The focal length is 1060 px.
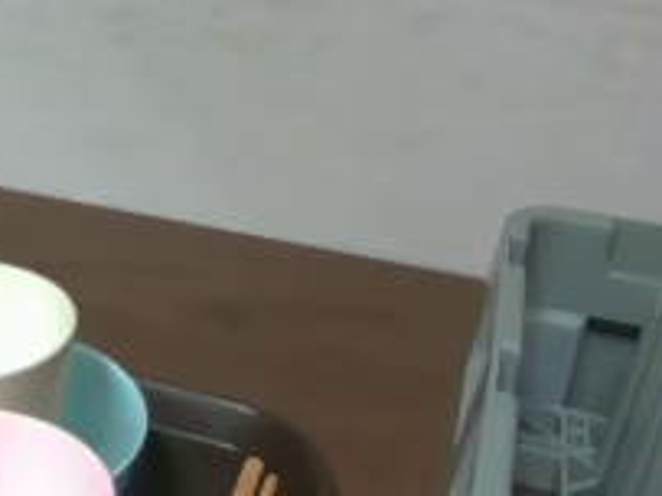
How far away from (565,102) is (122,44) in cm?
24.2

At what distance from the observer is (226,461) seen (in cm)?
41.8

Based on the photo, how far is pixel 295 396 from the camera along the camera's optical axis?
0.481m

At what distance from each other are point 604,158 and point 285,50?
177mm

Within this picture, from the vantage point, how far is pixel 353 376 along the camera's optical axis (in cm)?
50.5

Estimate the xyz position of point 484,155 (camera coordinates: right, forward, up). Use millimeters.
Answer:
(78, 610, 48)

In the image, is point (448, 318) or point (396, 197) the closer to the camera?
point (448, 318)

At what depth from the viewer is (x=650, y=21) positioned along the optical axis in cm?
57.6

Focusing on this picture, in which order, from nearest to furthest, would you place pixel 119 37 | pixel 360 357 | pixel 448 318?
1. pixel 360 357
2. pixel 448 318
3. pixel 119 37

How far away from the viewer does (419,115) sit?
60.7cm

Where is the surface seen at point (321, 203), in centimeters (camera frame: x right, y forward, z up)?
(-0.9, 63.3, 2.5)

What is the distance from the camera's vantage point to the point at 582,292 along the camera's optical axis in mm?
458

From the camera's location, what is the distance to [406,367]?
0.520 m

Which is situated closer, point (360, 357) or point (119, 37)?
point (360, 357)

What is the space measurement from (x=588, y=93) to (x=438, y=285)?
12.4 centimetres

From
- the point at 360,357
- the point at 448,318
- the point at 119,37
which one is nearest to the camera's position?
the point at 360,357

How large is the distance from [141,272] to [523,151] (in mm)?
213

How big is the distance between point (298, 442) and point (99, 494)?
0.179m

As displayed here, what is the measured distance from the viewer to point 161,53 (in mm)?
614

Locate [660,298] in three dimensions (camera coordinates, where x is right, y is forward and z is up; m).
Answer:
(0.126, 0.455, -0.022)

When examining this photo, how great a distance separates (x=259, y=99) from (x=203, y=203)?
0.073 m

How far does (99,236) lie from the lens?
60.9 cm
